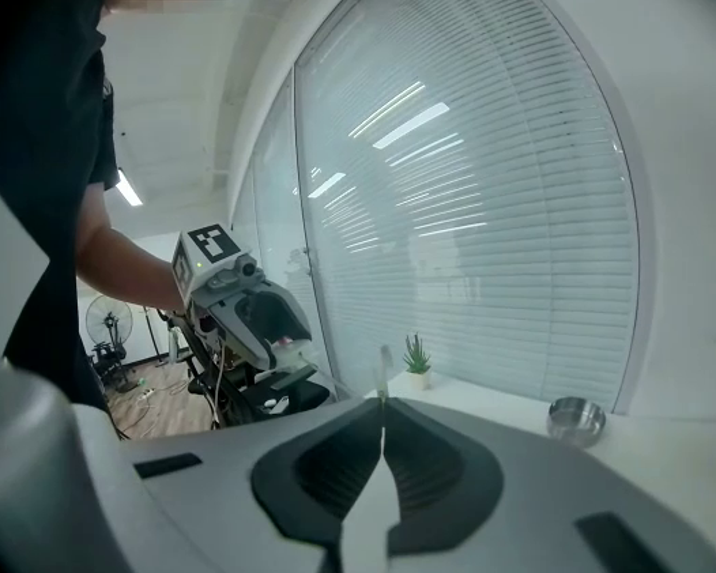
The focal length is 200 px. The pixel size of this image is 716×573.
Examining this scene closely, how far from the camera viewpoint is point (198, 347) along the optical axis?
67.1 cm

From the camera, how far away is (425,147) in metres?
0.436

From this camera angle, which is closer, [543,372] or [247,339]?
[247,339]

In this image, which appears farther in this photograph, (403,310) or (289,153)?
(289,153)

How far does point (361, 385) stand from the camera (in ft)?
2.749

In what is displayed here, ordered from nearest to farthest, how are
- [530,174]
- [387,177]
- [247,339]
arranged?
[247,339], [530,174], [387,177]

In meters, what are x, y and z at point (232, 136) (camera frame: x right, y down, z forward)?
(-1.976, -2.288, 2.581)

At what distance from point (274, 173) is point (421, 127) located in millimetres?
1149

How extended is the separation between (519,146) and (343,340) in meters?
0.864

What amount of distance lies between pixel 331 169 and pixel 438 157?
0.459 m

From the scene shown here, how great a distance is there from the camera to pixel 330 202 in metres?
0.780

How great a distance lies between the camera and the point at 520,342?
1.134ft

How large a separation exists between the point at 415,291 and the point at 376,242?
198 millimetres

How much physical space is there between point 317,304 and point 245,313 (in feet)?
2.371

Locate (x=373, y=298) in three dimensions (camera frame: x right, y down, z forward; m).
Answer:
(0.051, 0.040, 0.675)

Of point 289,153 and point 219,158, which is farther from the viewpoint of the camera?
point 219,158

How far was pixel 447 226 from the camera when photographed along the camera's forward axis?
17.19 inches

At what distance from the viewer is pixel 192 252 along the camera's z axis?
203 mm

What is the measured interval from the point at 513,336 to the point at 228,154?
4306 mm

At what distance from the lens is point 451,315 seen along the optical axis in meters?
0.464

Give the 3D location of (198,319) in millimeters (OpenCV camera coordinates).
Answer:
(-190, 36, 214)

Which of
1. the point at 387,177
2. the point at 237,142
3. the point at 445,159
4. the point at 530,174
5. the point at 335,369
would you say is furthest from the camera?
the point at 237,142

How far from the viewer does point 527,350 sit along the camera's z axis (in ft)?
1.098
